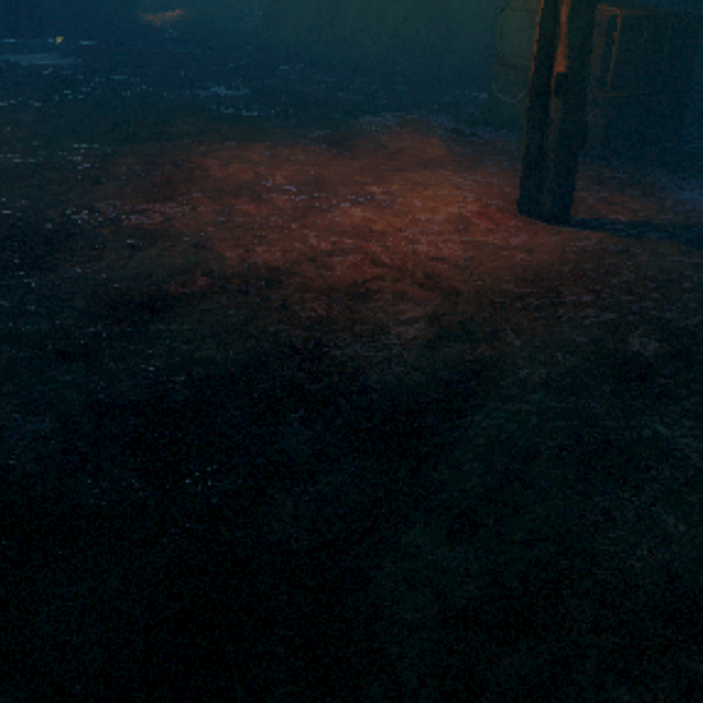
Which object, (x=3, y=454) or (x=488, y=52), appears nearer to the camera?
(x=3, y=454)

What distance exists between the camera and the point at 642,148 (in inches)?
420

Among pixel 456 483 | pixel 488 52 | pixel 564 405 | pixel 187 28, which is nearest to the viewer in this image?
pixel 456 483

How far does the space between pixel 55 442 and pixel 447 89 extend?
1189 centimetres

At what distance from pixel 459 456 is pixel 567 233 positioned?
413 cm

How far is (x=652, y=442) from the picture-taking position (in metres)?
4.08

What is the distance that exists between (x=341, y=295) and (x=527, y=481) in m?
2.72

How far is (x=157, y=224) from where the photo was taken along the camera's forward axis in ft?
23.8

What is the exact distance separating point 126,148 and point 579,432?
21.7ft

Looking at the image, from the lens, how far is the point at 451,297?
20.0 ft

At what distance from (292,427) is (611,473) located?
1.80m

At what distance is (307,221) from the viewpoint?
7.54 metres

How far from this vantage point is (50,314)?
18.5 feet

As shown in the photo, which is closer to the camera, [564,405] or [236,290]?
[564,405]

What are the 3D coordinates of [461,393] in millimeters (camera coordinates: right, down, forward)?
(721, 280, 4885)

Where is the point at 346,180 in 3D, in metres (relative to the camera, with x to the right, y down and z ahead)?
(0.03, -1.79, 8.82)

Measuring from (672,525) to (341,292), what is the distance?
132 inches

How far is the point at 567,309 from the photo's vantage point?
233 inches

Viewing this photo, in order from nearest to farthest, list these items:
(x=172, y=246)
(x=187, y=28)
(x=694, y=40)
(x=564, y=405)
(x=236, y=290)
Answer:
1. (x=564, y=405)
2. (x=236, y=290)
3. (x=172, y=246)
4. (x=694, y=40)
5. (x=187, y=28)

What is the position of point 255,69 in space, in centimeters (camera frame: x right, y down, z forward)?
(-153, -490, 1505)

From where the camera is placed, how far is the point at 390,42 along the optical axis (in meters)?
15.5

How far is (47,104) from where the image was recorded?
433 inches

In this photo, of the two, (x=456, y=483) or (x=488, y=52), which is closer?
(x=456, y=483)
